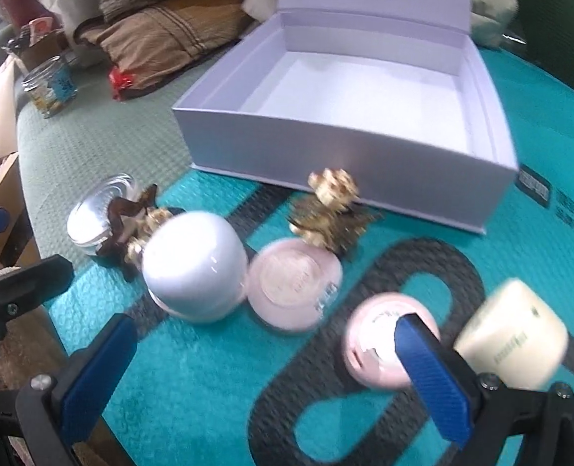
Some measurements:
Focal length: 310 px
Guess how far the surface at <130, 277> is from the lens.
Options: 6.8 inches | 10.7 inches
6.8 inches
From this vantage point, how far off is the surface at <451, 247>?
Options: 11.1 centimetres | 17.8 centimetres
17.8 centimetres
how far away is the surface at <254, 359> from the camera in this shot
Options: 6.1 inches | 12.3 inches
6.1 inches
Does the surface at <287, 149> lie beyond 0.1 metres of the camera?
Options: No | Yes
Yes
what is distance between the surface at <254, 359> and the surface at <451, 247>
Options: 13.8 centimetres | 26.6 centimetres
13.8 centimetres
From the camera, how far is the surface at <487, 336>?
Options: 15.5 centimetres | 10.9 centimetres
10.9 centimetres
